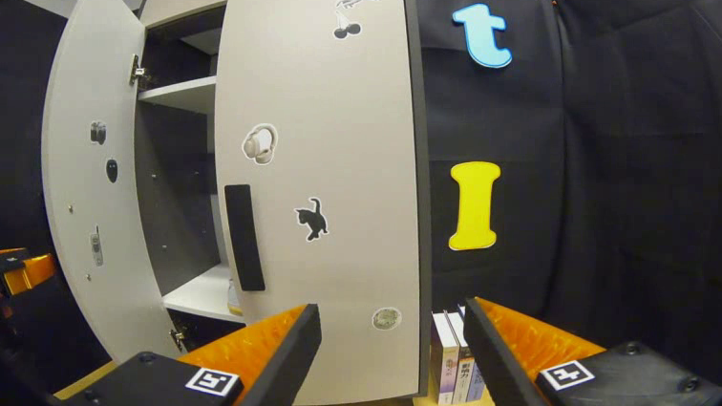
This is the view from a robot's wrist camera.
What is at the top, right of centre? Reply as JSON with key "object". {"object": "blue letter t"}
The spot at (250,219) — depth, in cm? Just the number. 37.5
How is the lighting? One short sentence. The middle of the scene is well lit, while the surroundings are dark.
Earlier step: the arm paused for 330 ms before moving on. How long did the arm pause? 330 ms
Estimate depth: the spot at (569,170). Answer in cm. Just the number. 91.5
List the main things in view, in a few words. Cabinet, stickers, two letters, books, dark cloth, gripper
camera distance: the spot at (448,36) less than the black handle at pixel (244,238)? Nope
